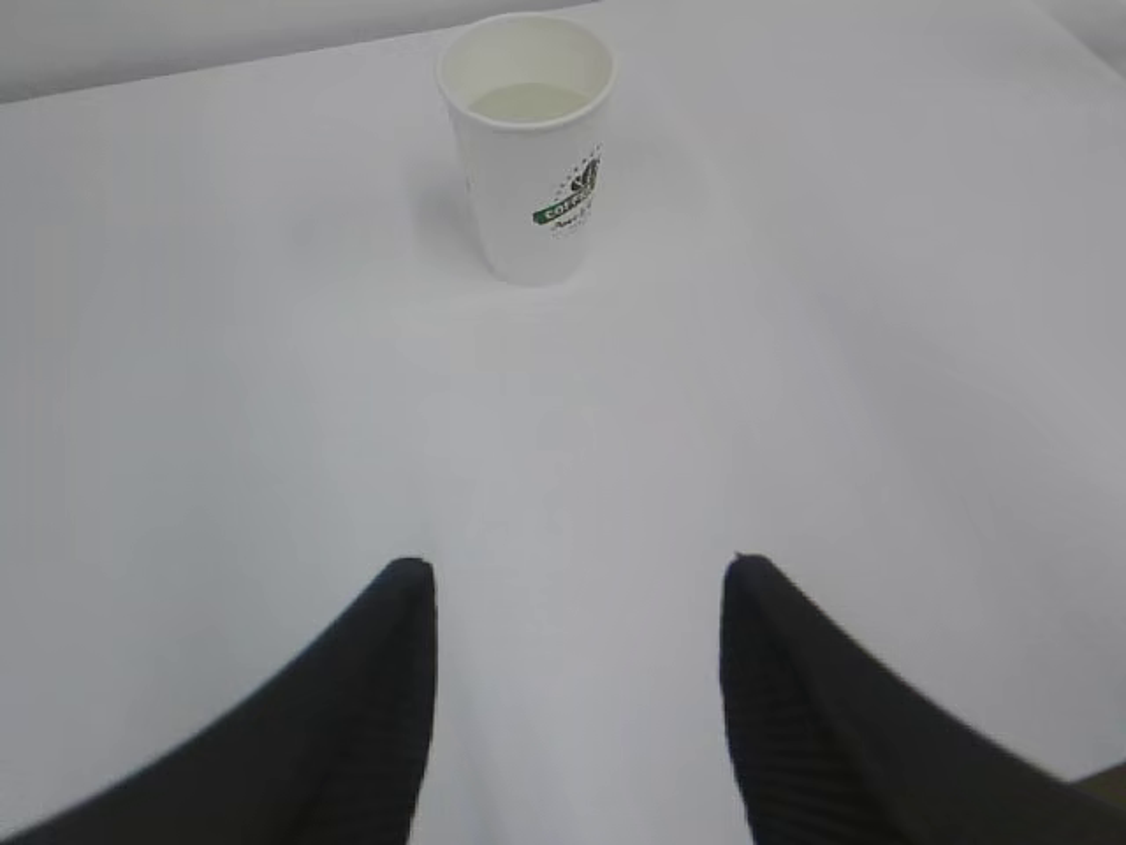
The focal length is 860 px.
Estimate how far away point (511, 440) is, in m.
0.422
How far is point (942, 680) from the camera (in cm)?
34.9
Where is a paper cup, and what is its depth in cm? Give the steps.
Position in the image: (525, 80)
Opposite edges: (456, 136), (600, 160)
Size in pixels = sqrt((600 - 456)^2 + (160 - 136)^2) = 146 px
Actual size: about 7.2 cm
Distance from the camera = focal length * actual size / size in pixels = 860 * 7.2 / 146 = 42.4 cm
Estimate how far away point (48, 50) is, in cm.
60.5
